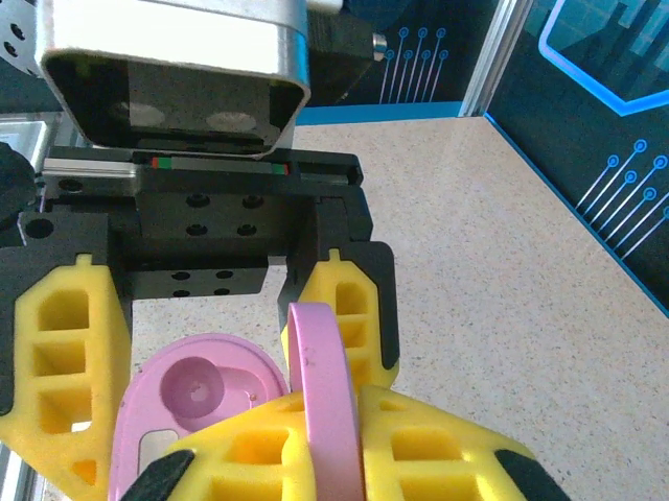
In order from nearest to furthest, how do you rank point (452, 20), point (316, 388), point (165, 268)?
point (316, 388), point (165, 268), point (452, 20)

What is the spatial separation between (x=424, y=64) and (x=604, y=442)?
2.209 feet

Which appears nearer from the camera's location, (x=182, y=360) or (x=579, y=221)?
(x=182, y=360)

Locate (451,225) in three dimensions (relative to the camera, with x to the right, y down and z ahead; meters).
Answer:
(0.165, -0.041, 0.588)

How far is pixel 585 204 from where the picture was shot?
0.650m

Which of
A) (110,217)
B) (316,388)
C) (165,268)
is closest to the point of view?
(316,388)

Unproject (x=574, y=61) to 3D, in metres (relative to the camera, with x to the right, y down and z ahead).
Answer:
(0.377, -0.307, 0.641)

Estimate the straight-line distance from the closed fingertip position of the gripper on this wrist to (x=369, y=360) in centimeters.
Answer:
2.7

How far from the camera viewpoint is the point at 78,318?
10.3 cm

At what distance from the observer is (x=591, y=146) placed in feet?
2.066

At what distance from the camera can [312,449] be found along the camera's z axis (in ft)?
0.209

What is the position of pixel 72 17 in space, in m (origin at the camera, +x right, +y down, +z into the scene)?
(-0.043, -0.039, 0.066)

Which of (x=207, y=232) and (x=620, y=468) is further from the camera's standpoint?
(x=620, y=468)

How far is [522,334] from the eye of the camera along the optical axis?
47.9 cm

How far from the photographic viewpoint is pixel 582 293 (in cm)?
53.3

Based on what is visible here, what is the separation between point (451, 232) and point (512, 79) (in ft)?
1.294

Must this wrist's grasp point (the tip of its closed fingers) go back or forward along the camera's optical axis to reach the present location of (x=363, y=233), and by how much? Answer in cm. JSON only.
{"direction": "forward", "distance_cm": 3.7}

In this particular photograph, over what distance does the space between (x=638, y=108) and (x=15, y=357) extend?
70.9 cm

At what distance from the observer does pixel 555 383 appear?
0.442m

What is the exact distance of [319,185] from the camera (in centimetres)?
13.1

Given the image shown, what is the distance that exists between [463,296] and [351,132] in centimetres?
36.7

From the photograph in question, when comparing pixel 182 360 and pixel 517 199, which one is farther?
pixel 517 199

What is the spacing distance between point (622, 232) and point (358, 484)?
0.682 m

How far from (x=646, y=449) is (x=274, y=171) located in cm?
48.4

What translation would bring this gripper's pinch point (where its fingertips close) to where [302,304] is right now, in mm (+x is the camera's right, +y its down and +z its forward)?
(-8, -25, -10)

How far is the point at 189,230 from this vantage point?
12.8cm

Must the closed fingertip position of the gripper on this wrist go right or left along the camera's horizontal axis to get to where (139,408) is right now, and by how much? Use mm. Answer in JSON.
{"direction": "left", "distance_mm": 46}
